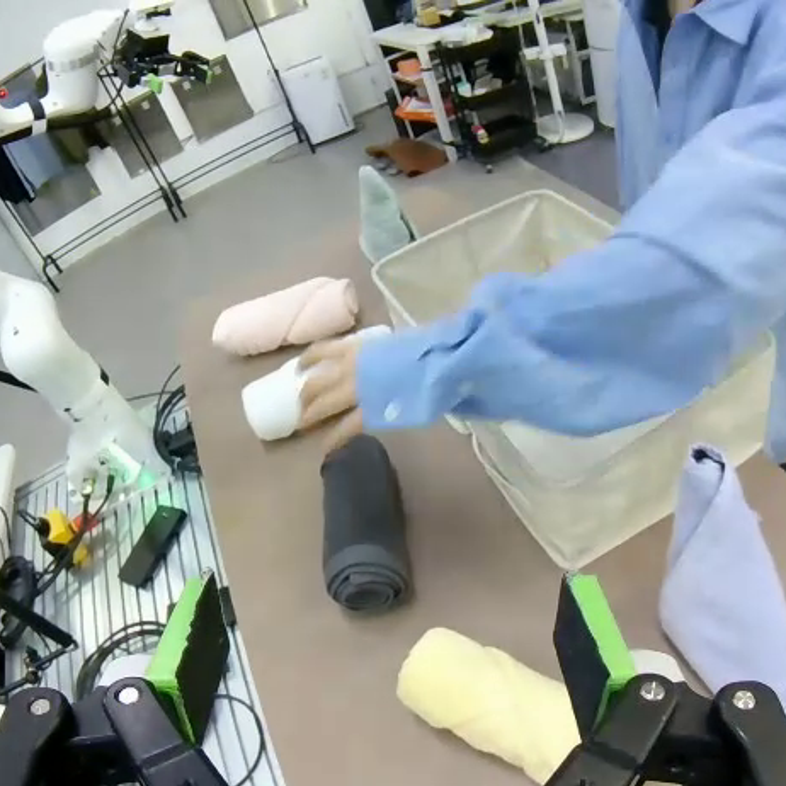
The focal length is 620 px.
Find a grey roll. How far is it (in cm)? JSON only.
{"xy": [366, 523], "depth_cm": 60.7}
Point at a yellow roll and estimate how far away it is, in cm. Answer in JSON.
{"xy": [487, 698], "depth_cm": 45.0}
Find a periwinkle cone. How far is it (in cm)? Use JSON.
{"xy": [734, 596], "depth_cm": 40.1}
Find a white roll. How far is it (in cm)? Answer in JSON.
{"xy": [271, 397], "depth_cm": 79.1}
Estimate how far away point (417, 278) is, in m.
0.827
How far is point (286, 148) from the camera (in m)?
4.170
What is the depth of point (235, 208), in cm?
369.0
